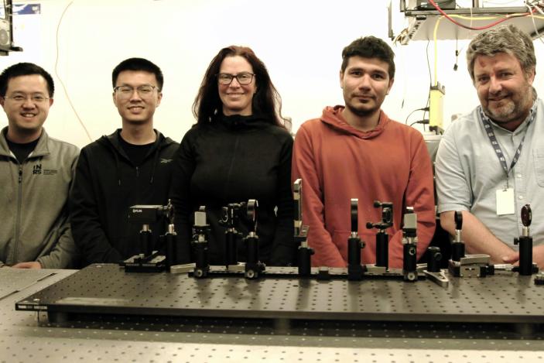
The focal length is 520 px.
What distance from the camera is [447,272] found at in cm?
148

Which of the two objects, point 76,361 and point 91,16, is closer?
point 76,361

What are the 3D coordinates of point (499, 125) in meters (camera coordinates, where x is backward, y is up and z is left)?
(-2.13, 0.23, -0.93)

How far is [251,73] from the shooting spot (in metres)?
2.18

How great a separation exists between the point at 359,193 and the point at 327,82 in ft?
7.38

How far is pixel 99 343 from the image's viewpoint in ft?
3.66

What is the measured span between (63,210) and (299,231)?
1.47 m

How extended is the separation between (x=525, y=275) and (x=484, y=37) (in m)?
1.03

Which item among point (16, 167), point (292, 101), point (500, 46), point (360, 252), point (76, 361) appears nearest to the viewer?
point (76, 361)

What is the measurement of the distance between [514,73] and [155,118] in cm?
300

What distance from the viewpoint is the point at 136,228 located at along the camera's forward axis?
226 centimetres

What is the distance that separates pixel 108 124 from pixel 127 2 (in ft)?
3.34

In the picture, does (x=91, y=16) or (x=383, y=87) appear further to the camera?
(x=91, y=16)

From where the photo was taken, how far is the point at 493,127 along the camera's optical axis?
2.12 metres

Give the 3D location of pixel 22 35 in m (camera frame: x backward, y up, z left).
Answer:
(-4.38, 1.23, 2.11)

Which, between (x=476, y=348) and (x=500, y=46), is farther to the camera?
(x=500, y=46)

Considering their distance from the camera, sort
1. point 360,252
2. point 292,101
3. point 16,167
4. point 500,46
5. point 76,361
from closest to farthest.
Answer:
point 76,361, point 360,252, point 500,46, point 16,167, point 292,101

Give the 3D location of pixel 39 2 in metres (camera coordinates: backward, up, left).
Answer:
(-4.34, 1.49, 1.94)

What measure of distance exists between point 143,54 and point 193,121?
683mm

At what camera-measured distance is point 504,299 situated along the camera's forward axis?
1.23 meters

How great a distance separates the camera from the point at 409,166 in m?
2.08

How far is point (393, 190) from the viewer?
204 cm

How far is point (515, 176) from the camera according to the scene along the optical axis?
6.61 feet
